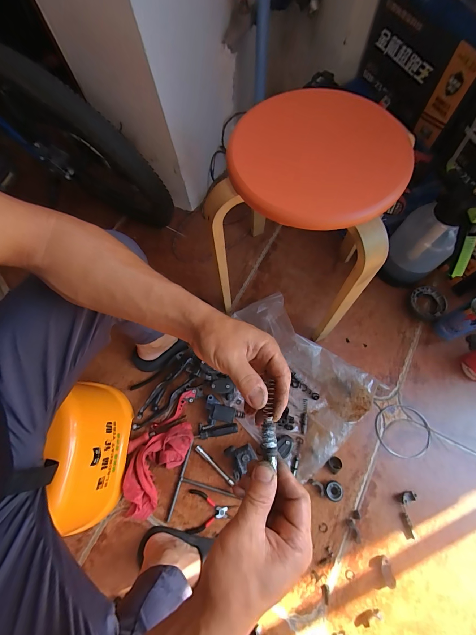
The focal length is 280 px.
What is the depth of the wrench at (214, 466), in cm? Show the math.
Opposite edges: (195, 446), (234, 485)
Actual span across the view ≈ 13.5 cm
Span in the image = √((234 - 195)² + (485 - 446)²) = 55 px
Depth = focal length × actual span / span in the image = 280 × 13.5 / 55 = 68.7 cm
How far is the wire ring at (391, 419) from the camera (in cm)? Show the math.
Opposite edges: (374, 431), (431, 431)
Actual span across the view ≈ 14.0 cm
Span in the image = 431 - 374 = 57 px
Depth = focal length × actual span / span in the image = 280 × 14.0 / 57 = 68.8 cm
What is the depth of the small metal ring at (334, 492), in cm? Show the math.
Opposite edges: (333, 480), (333, 502)
Actual span across the view ≈ 5.1 cm
Span in the image = 502 - 480 = 22 px
Depth = focal length × actual span / span in the image = 280 × 5.1 / 22 = 64.9 cm
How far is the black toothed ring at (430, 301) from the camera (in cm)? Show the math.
Opposite edges: (408, 303), (447, 303)
Actual span across the view ≈ 11.2 cm
Span in the image = 447 - 408 = 39 px
Depth = focal length × actual span / span in the image = 280 × 11.2 / 39 = 80.4 cm
